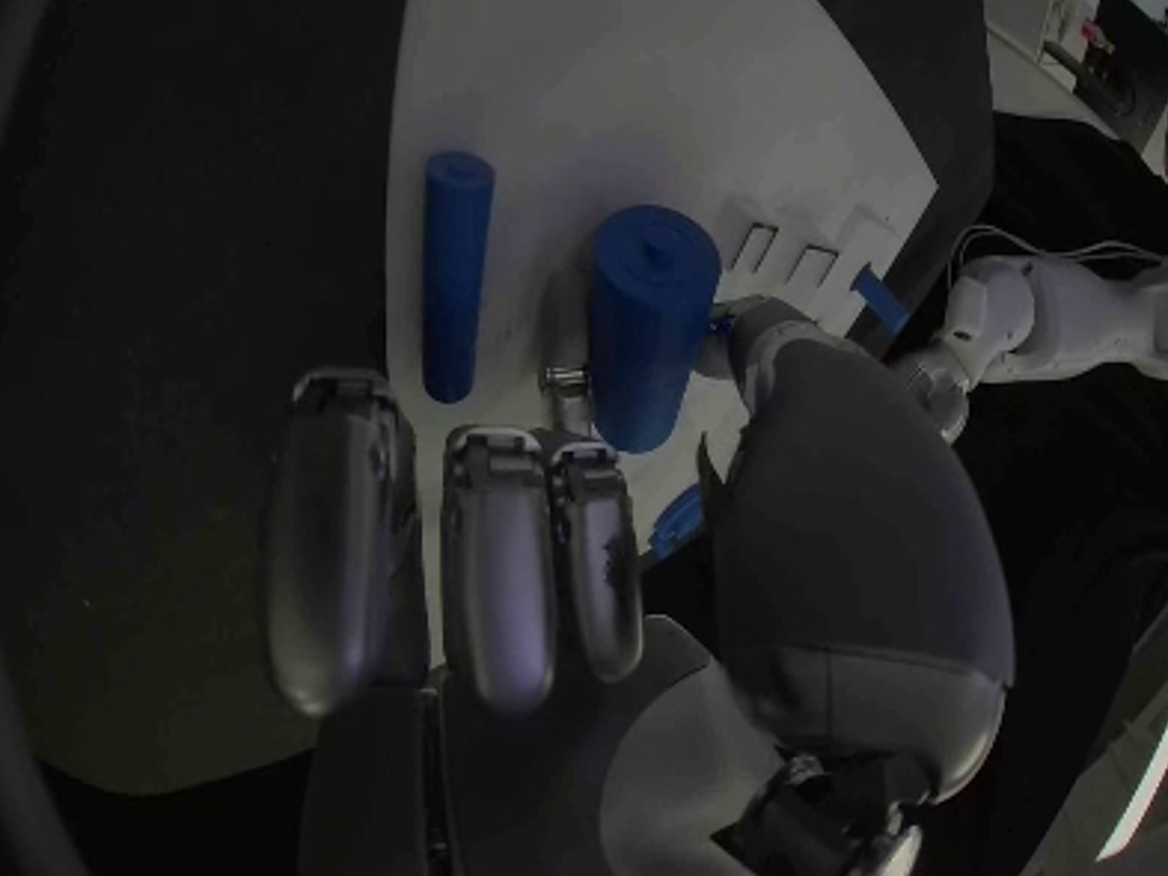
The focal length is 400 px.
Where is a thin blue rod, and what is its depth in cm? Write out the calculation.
Location: (459, 271)
Endpoints: (448, 402), (460, 153)
Apparent size = sqrt((460 - 448)**2 + (402 - 153)**2) = 249 px
True size ~ 5.2 cm
Depth = focal length * true size / apparent size = 400 * 5.2 / 249 = 8.4 cm
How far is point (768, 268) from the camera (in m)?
0.16
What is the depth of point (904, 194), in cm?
24.2
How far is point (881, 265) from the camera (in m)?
0.29
